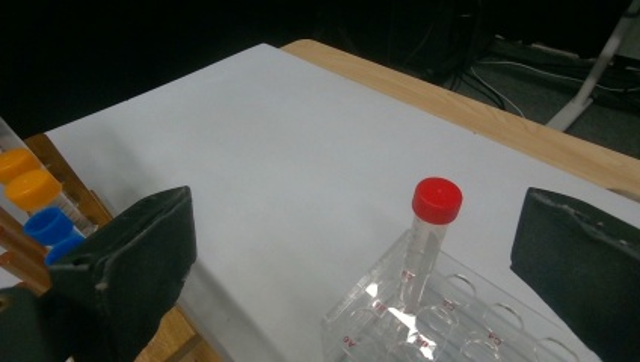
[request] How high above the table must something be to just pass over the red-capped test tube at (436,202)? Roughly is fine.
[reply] 127 mm
